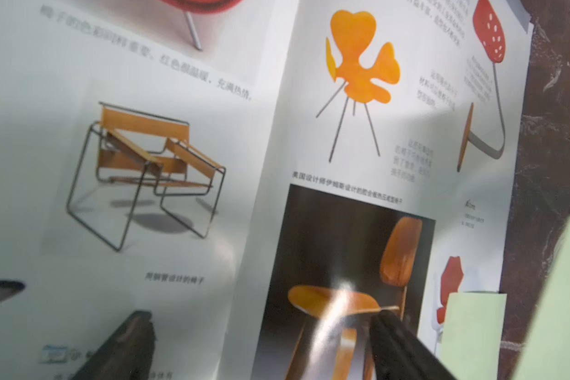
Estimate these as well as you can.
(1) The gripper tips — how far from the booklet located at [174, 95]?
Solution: 2.9 in
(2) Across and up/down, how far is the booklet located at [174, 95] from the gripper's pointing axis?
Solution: Left 1.1 in; up 2.2 in
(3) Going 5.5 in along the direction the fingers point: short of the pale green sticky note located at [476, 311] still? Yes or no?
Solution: No
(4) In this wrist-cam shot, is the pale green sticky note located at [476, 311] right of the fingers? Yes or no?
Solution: Yes
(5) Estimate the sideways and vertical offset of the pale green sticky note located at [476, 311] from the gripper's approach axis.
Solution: Right 5.0 in; down 2.9 in
